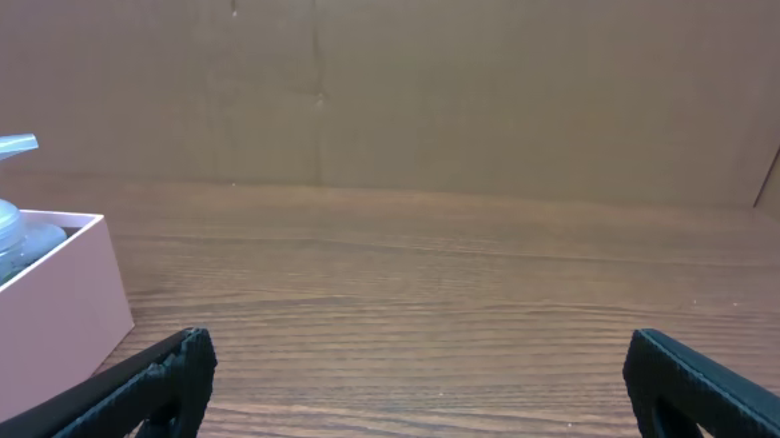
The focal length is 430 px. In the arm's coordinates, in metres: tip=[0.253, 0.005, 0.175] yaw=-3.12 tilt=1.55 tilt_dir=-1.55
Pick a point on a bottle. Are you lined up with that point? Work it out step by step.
Bottle: pixel (23, 239)
Going straight down, the gripper lands: below the image
Gap right in the image ≈ -0.245 m
Gap up in the image ≈ 0.161 m
Image right, in the arm's axes = (cos(yaw), sin(yaw)) = (cos(-3.12), sin(-3.12)) = (-1.000, -0.022)
Image up, in the arm's axes = (-sin(yaw), cos(yaw)) = (0.022, -1.000)
Move = gap right × image right + gap up × image up = -0.245 × (-1.000, -0.022) + 0.161 × (0.022, -1.000) = (0.249, -0.156) m
Target = tip + move = (0.253, 0.005) + (0.249, -0.156) = (0.502, -0.151) m
Distance to move = √(0.249² + (-0.156)²) = 0.294 m
Lined up (within 0.02 m)? 0.294 ≥ 0.02, so no
